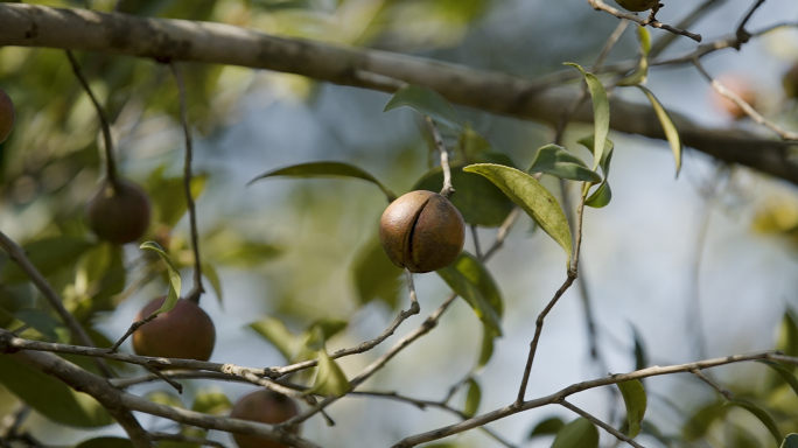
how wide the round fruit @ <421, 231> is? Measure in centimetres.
2.8
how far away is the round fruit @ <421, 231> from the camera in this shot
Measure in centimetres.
41.0
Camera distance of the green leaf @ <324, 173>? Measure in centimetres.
49.3
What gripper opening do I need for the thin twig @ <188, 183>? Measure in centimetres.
0.3
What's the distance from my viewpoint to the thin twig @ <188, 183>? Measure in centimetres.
48.8
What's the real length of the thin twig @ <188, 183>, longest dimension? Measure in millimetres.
93
